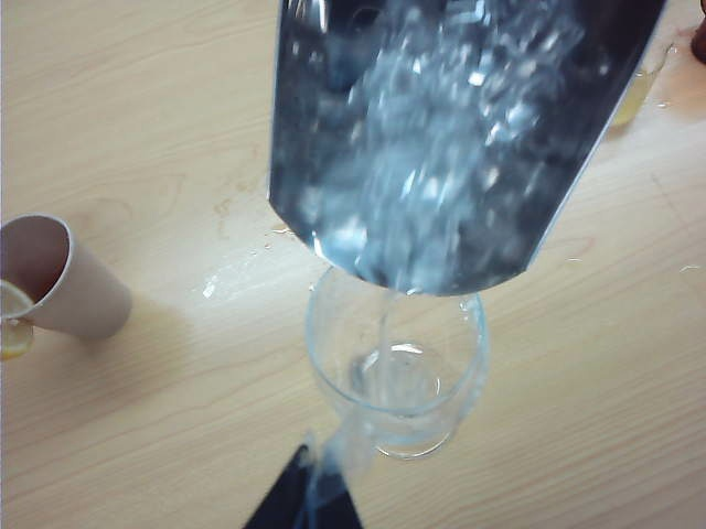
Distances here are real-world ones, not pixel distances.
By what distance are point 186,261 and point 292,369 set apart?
5.35 inches

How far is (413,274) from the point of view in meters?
0.165

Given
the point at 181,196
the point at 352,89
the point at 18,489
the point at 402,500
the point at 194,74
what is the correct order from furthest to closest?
the point at 194,74 > the point at 181,196 > the point at 18,489 > the point at 402,500 > the point at 352,89

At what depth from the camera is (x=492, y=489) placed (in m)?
0.329

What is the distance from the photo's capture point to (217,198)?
1.478ft

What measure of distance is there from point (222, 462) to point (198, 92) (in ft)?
1.164

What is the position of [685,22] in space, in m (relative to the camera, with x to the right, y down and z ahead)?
(0.305, -0.230, 0.471)

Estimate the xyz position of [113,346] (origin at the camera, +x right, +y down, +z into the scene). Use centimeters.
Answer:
(-19.9, 6.5, 40.2)

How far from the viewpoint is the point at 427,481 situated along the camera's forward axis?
1.103ft

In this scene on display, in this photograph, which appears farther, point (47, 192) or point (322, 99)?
point (47, 192)

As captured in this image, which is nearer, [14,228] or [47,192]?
[14,228]

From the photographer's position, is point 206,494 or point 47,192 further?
point 47,192

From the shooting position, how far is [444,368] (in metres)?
0.365

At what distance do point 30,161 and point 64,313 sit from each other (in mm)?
236

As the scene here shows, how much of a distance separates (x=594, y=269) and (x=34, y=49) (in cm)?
62.4

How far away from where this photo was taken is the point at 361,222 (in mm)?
164

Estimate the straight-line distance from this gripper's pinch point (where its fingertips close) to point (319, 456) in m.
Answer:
0.274

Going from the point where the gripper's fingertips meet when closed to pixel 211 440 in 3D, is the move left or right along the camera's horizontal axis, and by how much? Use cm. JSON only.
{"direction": "left", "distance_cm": 10.0}

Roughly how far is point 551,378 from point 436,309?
9.4 cm

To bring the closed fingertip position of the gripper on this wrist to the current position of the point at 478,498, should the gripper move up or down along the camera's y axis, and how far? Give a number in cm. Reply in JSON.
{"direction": "down", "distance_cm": 11.4}

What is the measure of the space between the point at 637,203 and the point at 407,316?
0.206 m

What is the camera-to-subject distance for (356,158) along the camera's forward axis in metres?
0.160

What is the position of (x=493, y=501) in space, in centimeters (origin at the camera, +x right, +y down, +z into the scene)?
(8.5, 15.3, 32.7)

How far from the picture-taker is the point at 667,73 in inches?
17.72

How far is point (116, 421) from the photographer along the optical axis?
37.7cm

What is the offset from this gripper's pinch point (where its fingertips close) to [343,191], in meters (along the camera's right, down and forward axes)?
(0.003, -0.062, 0.069)

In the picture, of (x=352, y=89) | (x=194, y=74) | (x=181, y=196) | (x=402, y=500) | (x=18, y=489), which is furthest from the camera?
(x=194, y=74)
